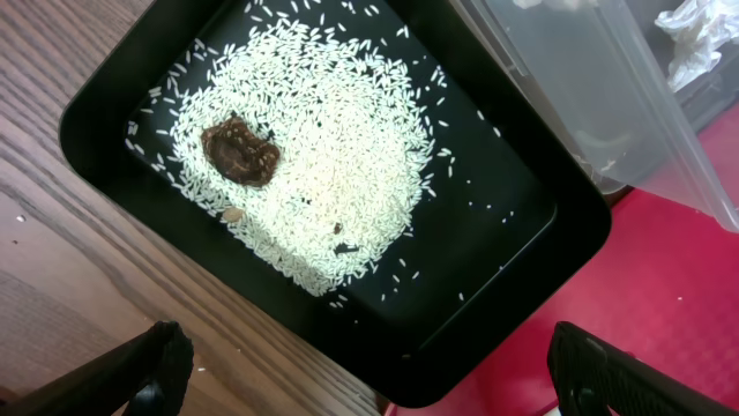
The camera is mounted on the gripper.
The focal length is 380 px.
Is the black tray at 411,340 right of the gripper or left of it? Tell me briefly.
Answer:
Confirmed: right.
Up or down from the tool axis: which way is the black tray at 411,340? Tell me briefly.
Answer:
The gripper should go down.
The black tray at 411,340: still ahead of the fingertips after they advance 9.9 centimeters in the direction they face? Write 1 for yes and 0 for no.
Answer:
1
